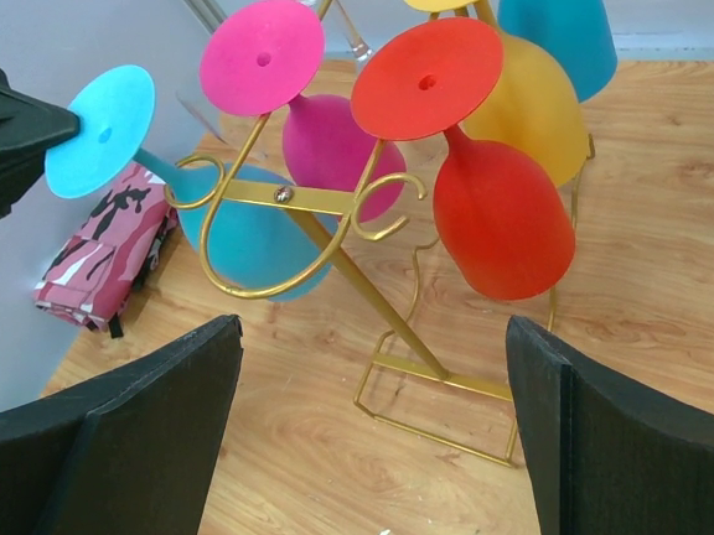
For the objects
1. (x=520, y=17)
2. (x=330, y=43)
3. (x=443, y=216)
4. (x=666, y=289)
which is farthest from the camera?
(x=330, y=43)

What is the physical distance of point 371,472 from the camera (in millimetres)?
515

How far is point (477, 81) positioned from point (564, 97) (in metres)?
0.14

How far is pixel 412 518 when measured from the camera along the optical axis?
47.7 centimetres

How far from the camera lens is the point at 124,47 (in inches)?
32.63

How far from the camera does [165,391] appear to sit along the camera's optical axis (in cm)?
10.4

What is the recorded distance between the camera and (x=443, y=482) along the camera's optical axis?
18.90 inches

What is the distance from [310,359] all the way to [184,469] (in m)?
0.50

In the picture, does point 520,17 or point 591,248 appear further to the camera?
point 591,248

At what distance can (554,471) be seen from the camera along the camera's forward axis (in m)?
0.10

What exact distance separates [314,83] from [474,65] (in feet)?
2.16

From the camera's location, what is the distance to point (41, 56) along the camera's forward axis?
74.1 cm

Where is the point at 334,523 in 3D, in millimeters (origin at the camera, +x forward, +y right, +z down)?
(507, -21, 242)

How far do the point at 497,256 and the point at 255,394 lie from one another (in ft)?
1.27

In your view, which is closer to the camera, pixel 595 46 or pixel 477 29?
pixel 477 29

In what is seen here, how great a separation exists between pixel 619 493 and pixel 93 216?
0.85 m

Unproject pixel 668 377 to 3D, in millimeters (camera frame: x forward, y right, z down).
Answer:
(436, 266, 94)

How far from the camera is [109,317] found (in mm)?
741

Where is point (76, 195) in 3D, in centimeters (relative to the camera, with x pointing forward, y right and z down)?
(25.8, -13.1, -3.4)

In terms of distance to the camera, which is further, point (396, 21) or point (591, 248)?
point (396, 21)

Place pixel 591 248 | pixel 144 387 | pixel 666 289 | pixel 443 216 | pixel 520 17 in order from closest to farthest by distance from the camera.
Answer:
pixel 144 387 → pixel 443 216 → pixel 520 17 → pixel 666 289 → pixel 591 248

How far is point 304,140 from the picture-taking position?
0.36m

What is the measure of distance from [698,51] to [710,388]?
39.0cm
